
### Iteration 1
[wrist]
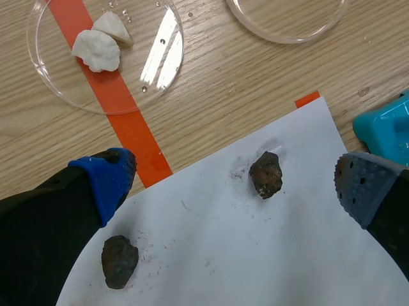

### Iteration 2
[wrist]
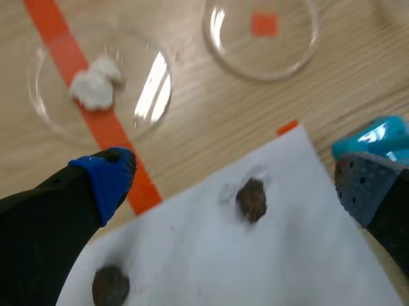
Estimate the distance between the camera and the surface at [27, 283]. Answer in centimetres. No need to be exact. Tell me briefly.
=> I'd say 6 centimetres.
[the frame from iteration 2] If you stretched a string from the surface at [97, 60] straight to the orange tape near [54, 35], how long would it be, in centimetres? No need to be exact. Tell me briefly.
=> About 4 centimetres apart.
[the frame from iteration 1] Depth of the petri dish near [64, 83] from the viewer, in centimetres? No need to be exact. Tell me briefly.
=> Roughly 16 centimetres from the viewpoint.
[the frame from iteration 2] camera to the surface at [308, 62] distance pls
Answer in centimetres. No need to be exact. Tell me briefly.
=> Around 20 centimetres.
